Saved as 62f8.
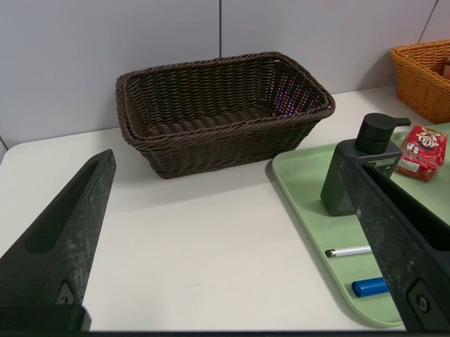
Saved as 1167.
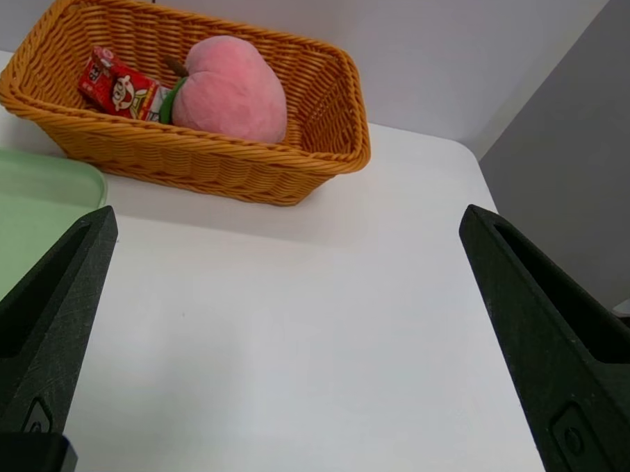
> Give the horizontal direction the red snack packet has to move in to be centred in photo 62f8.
left
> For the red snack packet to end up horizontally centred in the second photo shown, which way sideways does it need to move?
right
